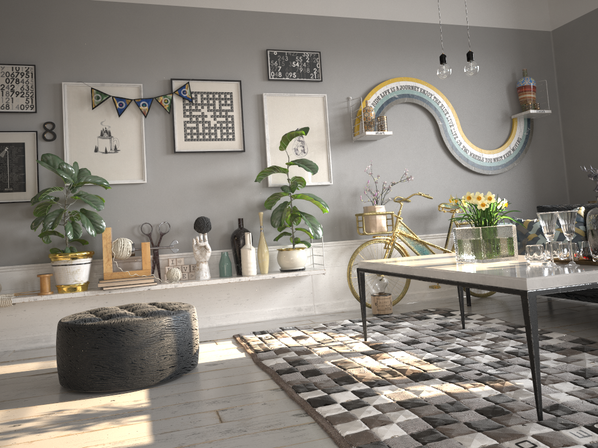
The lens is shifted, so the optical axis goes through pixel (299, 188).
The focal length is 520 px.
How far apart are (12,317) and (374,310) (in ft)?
8.76

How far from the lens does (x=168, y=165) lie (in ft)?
13.5

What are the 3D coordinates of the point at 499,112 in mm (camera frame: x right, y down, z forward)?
(1997, -762, 5144)

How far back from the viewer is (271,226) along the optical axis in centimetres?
433

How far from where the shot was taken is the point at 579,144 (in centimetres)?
514

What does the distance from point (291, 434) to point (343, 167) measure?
2.96 meters

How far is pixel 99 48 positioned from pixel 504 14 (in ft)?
12.8

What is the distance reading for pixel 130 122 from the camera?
4.04m

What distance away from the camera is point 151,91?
163 inches

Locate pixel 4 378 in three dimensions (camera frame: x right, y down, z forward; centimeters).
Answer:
(-166, 107, 290)

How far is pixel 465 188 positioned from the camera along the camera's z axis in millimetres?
4942

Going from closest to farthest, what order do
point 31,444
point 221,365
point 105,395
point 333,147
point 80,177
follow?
point 31,444
point 105,395
point 221,365
point 80,177
point 333,147

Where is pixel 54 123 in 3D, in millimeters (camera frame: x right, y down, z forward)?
(-1839, -488, 3887)

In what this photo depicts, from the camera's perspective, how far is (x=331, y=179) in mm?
4502

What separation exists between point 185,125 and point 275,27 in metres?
1.19

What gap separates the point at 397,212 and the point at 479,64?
5.74 ft

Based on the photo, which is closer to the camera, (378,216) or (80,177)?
(80,177)

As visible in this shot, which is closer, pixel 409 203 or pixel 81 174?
pixel 81 174

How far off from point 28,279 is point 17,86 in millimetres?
1429

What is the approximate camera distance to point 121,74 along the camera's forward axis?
13.4 feet

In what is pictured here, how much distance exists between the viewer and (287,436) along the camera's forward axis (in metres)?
1.84

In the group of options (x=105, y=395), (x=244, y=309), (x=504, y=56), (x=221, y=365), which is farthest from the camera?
(x=504, y=56)

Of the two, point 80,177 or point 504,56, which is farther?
point 504,56
